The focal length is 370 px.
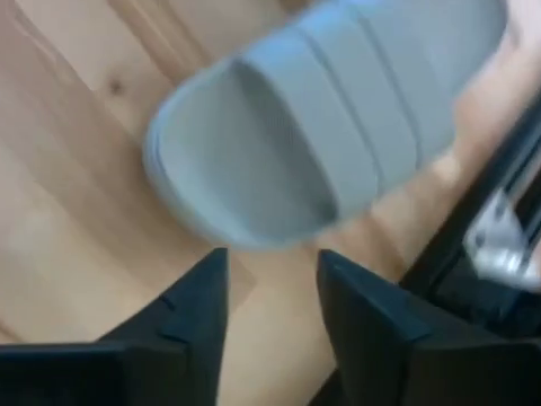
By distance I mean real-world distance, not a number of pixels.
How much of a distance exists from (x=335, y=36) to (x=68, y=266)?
157mm

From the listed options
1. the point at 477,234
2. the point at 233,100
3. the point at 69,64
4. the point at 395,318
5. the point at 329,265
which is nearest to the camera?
the point at 395,318

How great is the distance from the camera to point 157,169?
0.568 ft

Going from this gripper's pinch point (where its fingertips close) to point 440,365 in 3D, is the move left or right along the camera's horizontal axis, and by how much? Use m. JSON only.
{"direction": "right", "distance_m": 0.020}

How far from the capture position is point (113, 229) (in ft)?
0.548

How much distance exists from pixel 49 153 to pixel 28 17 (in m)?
0.057

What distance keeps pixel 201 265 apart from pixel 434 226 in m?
0.227

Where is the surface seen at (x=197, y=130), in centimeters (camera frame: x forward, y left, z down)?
(18.5, 3.7, -3.7)

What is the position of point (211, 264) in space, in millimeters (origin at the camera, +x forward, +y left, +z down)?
(93, 15, 16)

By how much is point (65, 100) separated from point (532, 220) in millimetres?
337

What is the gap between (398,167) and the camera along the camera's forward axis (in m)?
0.186

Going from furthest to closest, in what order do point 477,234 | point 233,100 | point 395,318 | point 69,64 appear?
point 477,234
point 233,100
point 69,64
point 395,318

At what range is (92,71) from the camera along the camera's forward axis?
160 millimetres

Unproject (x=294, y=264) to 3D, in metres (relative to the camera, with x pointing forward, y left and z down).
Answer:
(0.217, -0.014, 0.036)

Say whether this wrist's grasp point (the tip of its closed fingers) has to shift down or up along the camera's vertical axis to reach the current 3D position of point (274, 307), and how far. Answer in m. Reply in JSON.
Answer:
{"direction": "down", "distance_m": 0.042}

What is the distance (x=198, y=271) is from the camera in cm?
8.9

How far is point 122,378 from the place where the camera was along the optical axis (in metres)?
0.035

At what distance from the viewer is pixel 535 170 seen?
0.308 metres

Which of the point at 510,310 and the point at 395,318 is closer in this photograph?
the point at 395,318

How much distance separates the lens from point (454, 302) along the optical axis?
8.67 inches

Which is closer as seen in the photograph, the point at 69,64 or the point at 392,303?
the point at 392,303

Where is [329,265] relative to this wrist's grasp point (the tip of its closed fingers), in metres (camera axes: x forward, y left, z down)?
(-0.016, -0.011, -0.002)

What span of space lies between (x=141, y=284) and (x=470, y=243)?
216 mm

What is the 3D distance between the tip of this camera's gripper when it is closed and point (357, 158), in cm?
8.6

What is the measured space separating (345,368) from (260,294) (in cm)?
12.3

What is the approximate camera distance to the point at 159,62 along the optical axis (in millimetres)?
174
